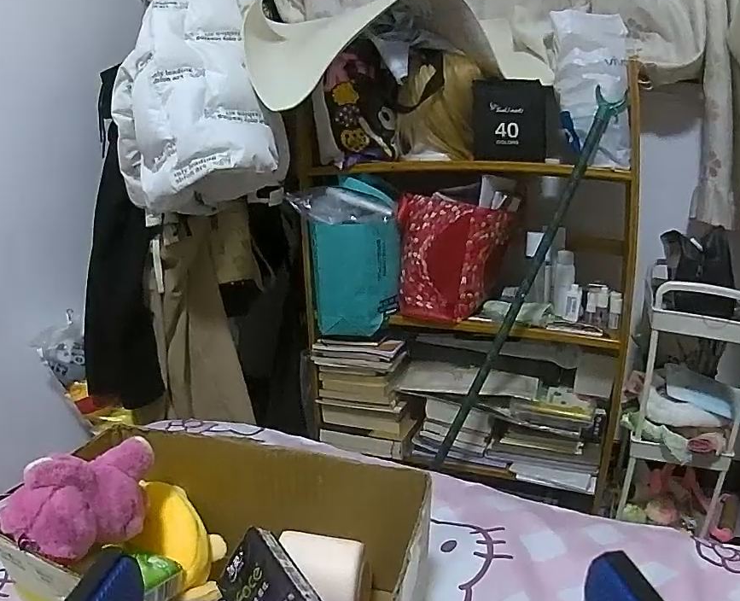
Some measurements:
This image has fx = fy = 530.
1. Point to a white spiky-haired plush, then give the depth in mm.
Not in the image
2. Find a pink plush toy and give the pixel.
(x=73, y=498)
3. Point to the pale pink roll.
(x=329, y=566)
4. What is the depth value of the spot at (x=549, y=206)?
1163mm
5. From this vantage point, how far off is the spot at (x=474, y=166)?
980mm
